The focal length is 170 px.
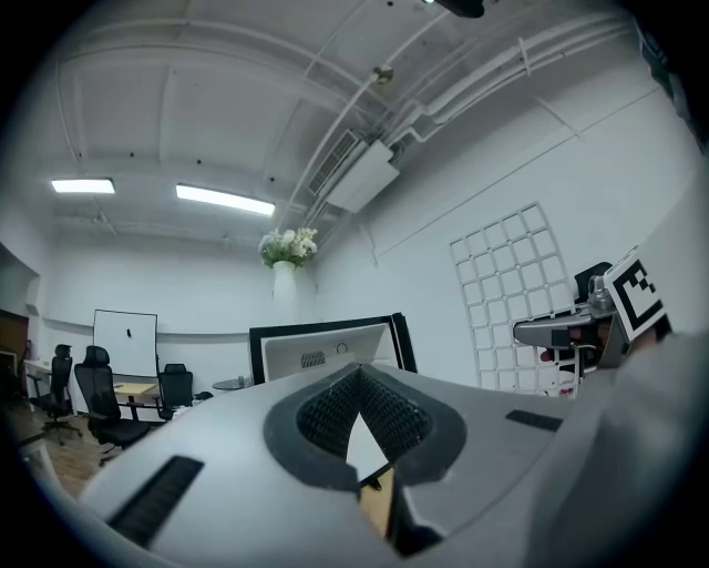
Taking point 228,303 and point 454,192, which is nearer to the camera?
point 454,192

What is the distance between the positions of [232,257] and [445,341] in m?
3.527

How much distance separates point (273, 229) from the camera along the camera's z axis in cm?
275.4

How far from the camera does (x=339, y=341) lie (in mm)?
633

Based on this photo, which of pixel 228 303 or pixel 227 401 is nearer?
pixel 227 401

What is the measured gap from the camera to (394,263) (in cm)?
203.5

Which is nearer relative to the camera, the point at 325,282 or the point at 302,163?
the point at 302,163

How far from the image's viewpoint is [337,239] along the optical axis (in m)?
3.047

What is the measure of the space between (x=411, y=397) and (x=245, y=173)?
9.323 ft

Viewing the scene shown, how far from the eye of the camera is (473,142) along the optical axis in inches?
50.89

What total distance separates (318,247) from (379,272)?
1727mm

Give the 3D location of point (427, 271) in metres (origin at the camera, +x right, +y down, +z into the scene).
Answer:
(0.748, -0.114, 1.706)

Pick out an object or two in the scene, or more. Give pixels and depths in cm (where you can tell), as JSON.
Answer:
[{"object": "shelf", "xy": [505, 291]}, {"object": "fridge", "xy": [321, 350], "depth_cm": 58.0}]

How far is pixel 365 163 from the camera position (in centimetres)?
159.4

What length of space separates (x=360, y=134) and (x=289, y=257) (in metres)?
1.728

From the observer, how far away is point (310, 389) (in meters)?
0.073

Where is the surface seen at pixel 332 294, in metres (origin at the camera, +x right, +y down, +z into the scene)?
(-0.430, 0.226, 2.973)

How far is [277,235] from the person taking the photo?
554mm
